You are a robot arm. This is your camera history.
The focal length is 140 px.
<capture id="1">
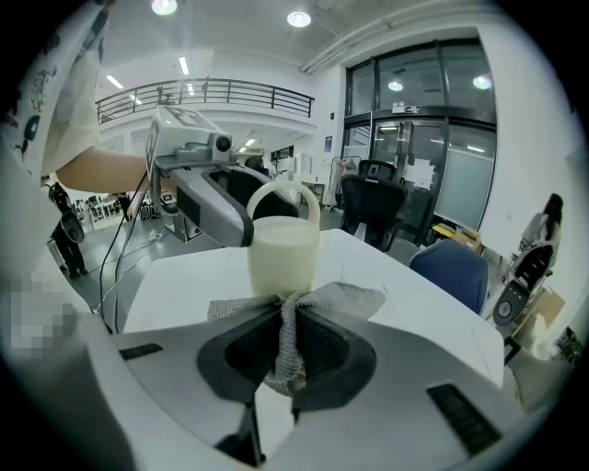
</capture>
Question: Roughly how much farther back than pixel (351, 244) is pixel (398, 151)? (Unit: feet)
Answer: ~5.5ft

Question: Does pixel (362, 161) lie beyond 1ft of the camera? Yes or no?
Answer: yes

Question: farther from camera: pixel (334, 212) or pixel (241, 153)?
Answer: pixel (241, 153)

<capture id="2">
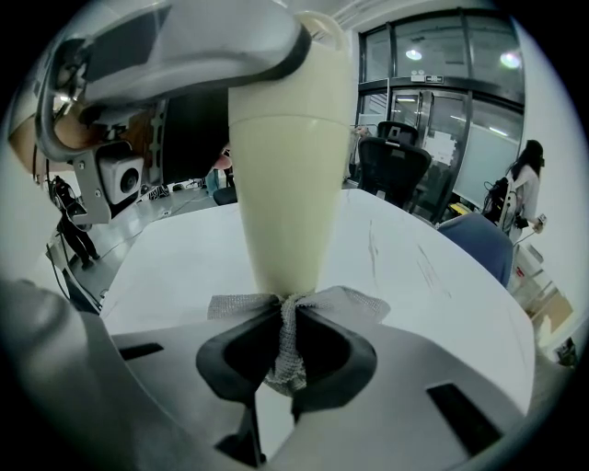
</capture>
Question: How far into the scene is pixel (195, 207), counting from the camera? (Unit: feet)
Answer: ~7.0ft

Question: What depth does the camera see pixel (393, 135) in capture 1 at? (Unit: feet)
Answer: ~7.0ft

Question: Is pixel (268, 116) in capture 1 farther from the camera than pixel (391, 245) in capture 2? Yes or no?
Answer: yes

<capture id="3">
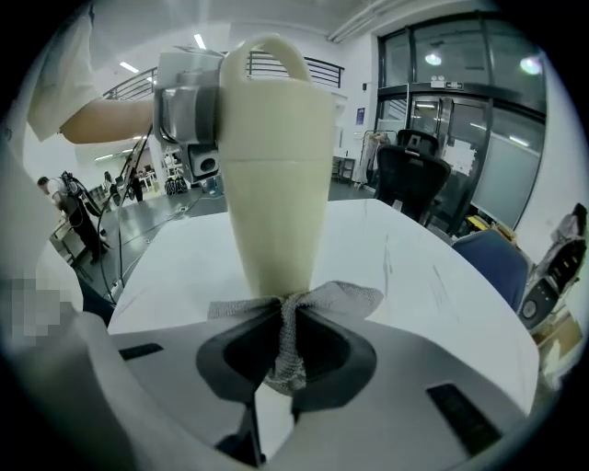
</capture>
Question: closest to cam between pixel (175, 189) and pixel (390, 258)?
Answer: pixel (390, 258)

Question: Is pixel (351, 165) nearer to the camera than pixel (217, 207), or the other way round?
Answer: pixel (217, 207)

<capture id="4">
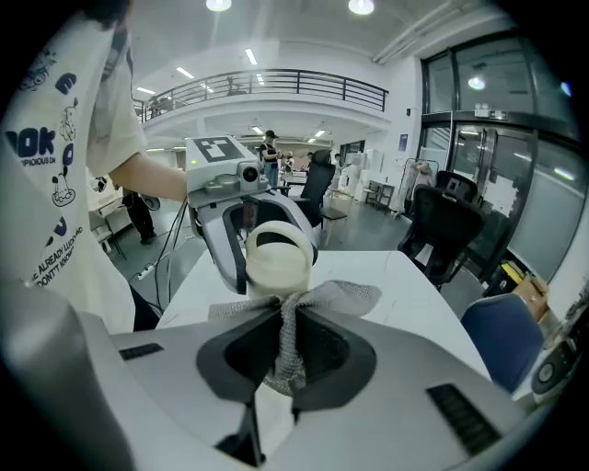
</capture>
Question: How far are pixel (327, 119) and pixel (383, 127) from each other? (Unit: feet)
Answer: ~5.3ft

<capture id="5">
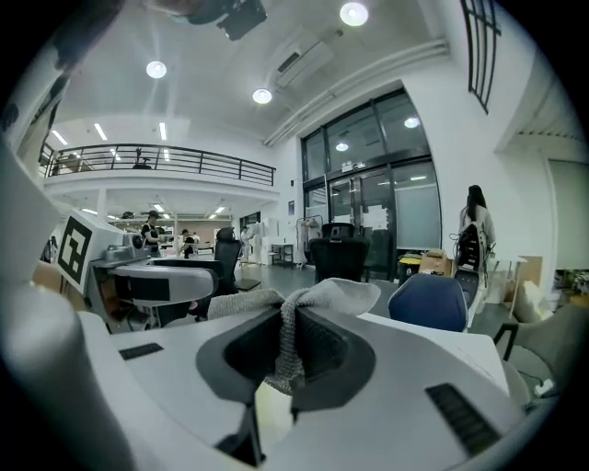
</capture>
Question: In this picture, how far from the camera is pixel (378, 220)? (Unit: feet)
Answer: ~8.8ft

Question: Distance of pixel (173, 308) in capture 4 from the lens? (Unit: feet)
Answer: ~0.7ft

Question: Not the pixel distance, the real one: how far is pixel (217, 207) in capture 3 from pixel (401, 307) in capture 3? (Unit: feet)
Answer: ~8.5ft

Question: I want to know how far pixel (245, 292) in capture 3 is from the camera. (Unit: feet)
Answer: ~0.5ft

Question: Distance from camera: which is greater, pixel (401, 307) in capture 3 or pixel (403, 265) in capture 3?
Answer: pixel (403, 265) in capture 3

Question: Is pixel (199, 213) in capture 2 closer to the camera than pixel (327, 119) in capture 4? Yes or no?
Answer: yes

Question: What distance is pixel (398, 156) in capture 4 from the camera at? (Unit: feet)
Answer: ~8.9ft

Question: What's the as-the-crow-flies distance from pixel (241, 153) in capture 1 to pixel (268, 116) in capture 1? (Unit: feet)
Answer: ~6.4ft

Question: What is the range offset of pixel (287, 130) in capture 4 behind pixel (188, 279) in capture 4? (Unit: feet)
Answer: ~13.0ft

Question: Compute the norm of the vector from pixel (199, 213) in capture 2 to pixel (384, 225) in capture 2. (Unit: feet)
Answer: ~1.4ft

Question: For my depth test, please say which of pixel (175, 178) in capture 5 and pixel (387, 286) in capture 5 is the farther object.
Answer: pixel (175, 178) in capture 5

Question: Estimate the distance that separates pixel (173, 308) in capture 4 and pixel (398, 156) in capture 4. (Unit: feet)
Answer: ~14.7ft

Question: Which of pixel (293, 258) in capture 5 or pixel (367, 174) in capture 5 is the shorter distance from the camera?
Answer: pixel (367, 174) in capture 5

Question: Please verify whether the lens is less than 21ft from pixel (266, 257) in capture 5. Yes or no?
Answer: yes

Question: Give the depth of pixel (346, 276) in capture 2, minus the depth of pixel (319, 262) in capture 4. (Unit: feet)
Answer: -0.7ft

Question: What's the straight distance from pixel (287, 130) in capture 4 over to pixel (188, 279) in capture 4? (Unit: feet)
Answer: ~18.4ft

